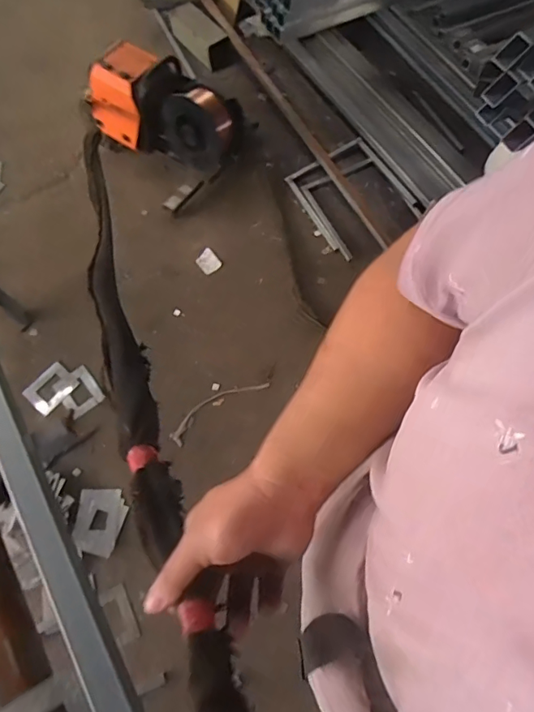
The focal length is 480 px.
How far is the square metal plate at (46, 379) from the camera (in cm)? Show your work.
Edges: (33, 407), (70, 372)
Actual span ~ 16.3 cm
Span in the image = sqrt((70 - 33)**2 + (407 - 372)**2) = 51 px
Distance = focal length * actual span / span in the image = 480 * 16.3 / 51 = 153.4 cm
